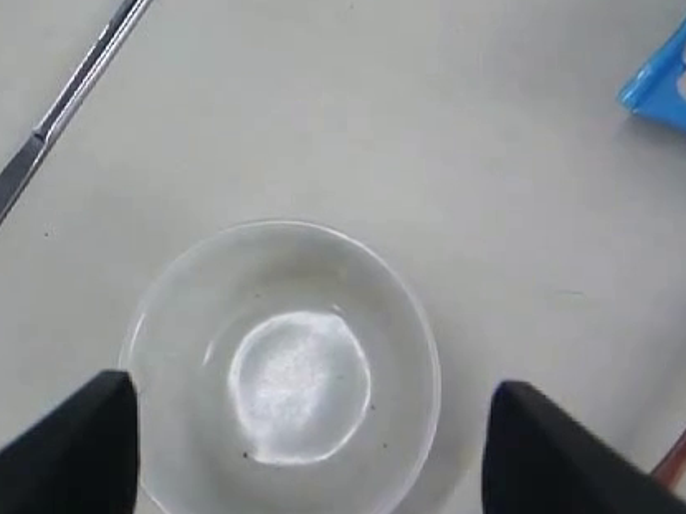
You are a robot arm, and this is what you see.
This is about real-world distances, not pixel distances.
The Euclidean distance from the spot at 86,43 to the spot at 347,75 measures 5.6 inches.
The z-distance from the camera to the spot at 610,218 is 14.0 inches.
For the spot at 159,409 versus the spot at 114,40, the deeper object is the spot at 114,40.
Seen from the camera, the spot at 509,265 lies at a depth of 14.1 inches.
The direct distance between the spot at 509,265 and the spot at 610,218 works out to 1.8 inches.
The actual distance between the spot at 252,402 and the spot at 159,409 is close to 1.7 inches.
The spot at 86,43 sits 16.4 inches from the camera.
